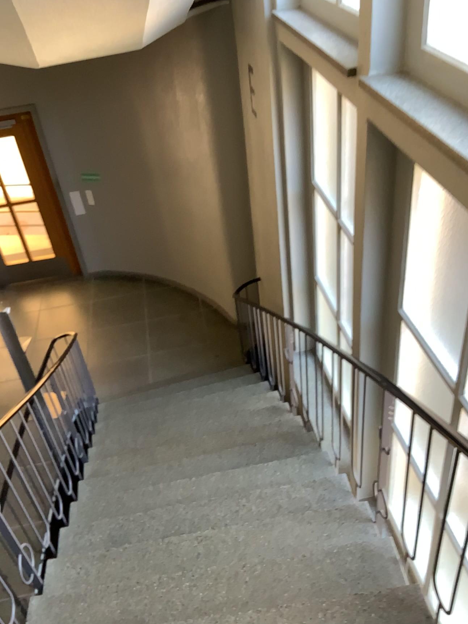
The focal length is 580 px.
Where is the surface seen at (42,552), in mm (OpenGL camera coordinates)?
(-917, -1150, -2783)

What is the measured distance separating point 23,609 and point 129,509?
1047mm

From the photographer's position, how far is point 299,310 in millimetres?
4850

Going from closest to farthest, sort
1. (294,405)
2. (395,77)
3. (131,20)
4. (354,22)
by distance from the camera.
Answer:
(395,77) < (354,22) < (131,20) < (294,405)

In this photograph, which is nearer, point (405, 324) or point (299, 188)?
point (405, 324)

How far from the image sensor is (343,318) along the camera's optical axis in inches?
161

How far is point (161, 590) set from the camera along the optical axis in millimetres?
2517

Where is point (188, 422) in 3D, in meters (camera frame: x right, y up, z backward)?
(-0.37, -0.90, -4.76)

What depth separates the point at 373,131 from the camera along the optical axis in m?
2.48

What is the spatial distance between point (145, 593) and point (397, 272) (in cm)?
188

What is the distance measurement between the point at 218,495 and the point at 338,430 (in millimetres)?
797

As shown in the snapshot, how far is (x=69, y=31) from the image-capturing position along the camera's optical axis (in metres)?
3.70

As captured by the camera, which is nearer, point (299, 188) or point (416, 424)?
point (416, 424)

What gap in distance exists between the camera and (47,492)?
3110 millimetres

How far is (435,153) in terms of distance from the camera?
6.05 feet

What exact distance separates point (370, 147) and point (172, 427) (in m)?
2.92

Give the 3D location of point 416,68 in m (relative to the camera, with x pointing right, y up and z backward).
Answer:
(0.69, 0.92, -2.21)

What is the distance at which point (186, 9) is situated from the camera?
4.05m

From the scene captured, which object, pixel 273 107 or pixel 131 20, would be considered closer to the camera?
pixel 131 20

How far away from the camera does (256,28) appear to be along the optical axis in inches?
169

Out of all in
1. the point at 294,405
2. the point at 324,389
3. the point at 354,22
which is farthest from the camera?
the point at 294,405

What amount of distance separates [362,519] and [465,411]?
33.4 inches

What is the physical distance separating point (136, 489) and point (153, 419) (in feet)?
4.44
